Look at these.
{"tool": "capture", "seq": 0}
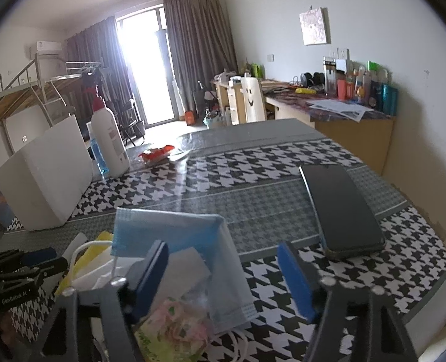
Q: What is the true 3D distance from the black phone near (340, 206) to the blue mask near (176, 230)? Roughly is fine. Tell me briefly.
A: 18 centimeters or so.
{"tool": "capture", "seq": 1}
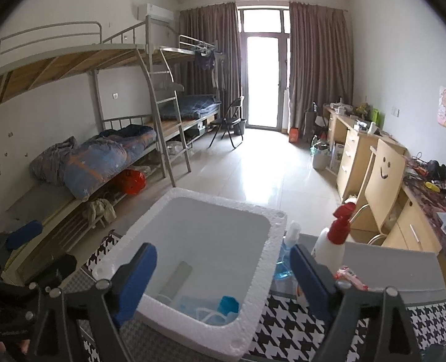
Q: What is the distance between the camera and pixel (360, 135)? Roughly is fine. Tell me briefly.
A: About 125 centimeters.
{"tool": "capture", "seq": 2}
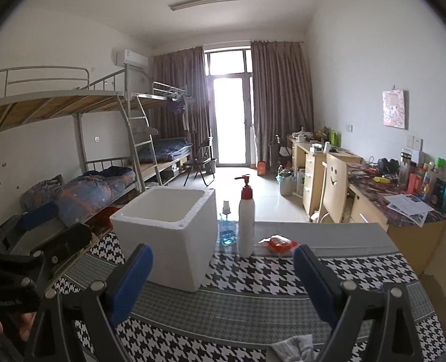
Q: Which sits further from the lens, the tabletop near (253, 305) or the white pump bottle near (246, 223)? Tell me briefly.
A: The more distant is the white pump bottle.
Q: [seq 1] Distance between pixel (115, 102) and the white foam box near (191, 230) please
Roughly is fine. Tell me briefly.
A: About 276 centimeters, straight-line.
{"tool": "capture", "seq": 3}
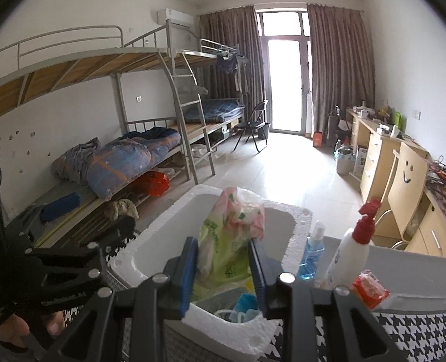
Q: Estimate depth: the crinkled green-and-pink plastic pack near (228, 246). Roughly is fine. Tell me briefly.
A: About 11 centimeters from the camera.
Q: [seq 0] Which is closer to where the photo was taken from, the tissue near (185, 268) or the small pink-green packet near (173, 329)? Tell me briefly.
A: The small pink-green packet is in front.
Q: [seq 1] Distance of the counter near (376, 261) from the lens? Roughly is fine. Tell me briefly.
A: Roughly 30 centimeters.
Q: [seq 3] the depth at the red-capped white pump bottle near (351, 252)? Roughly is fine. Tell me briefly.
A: Maybe 18 centimeters.
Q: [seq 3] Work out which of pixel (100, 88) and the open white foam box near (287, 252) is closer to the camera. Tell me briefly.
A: The open white foam box near (287, 252) sits closer.
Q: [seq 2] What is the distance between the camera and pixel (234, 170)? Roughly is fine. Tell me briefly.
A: It's about 385 centimeters away.
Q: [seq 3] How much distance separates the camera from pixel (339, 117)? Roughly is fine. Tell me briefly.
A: Estimated at 246 centimeters.
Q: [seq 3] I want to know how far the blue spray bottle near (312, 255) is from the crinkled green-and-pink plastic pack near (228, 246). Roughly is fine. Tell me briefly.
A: 21 centimeters
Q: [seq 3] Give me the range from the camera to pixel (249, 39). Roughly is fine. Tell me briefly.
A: Looks like 282 centimeters.
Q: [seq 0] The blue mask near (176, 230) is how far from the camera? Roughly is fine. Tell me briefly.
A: The depth is 14 centimeters.
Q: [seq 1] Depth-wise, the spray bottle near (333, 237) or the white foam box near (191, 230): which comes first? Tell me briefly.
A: Looks like the spray bottle.
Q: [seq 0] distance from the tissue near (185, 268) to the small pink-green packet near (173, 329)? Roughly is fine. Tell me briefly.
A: I get 5 centimeters.
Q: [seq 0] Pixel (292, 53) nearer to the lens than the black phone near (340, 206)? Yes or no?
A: no
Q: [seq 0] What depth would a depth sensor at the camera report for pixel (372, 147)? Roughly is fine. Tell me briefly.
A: It's 64 centimeters away.
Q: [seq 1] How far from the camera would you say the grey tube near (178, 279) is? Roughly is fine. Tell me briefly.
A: It's about 29 centimeters away.
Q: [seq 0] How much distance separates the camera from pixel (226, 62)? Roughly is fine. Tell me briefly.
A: 317 centimeters.
